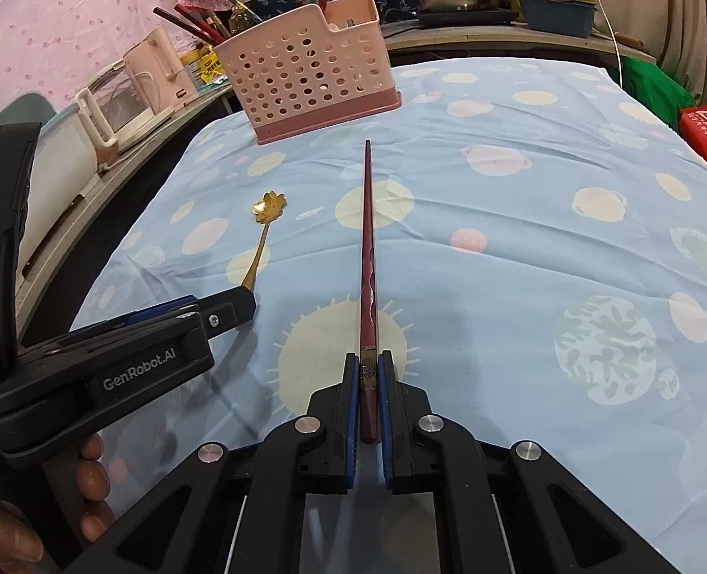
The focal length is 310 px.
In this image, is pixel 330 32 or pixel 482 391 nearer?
pixel 482 391

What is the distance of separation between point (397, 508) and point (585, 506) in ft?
0.23

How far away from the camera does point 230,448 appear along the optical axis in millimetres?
124

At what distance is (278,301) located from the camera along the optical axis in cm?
17.2

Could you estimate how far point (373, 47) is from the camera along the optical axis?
0.843ft

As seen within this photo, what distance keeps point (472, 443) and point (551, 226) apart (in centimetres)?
13.2

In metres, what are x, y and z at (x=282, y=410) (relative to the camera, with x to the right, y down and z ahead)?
(-0.032, 0.055, 0.130)

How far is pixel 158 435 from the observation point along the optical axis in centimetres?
13.8

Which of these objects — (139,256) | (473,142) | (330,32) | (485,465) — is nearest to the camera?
(485,465)

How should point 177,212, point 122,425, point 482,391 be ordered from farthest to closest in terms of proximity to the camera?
point 177,212
point 122,425
point 482,391

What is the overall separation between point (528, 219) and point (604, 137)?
149 mm

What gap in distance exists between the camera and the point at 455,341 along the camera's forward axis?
126mm

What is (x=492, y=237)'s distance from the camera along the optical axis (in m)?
0.15

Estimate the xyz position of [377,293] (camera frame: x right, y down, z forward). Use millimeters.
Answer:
(12, 3, 154)

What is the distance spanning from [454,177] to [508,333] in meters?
0.12

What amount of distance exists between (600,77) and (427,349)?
0.51 metres

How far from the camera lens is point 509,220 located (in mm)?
156

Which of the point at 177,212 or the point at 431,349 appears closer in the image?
the point at 431,349

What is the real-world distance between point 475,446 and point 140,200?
32.03 inches

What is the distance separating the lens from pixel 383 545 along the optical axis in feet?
0.27

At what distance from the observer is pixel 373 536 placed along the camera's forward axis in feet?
0.28

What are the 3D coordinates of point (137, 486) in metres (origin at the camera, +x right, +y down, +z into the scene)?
(-0.124, 0.112, 0.119)

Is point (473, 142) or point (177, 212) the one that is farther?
point (177, 212)
